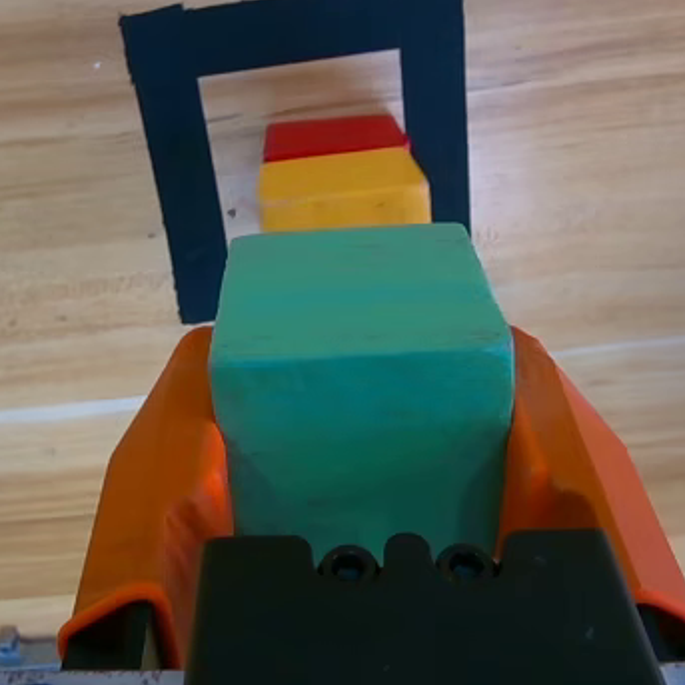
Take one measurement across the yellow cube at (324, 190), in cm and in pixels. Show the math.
True size ~ 3.9 cm
Edge pixels: (258, 194), (426, 184)
Size in the image = sqrt((426 - 258)**2 + (194 - 184)**2) = 168 px
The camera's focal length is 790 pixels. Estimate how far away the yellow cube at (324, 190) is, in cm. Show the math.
Distance from the camera = focal length * true size / size in the image = 790 * 3.9 / 168 = 18.3 cm
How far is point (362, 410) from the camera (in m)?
0.12
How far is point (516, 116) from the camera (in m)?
0.25
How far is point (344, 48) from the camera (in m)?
0.24
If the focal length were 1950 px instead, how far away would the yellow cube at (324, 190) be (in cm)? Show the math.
Distance from the camera = focal length * true size / size in the image = 1950 * 3.9 / 168 = 45.3 cm
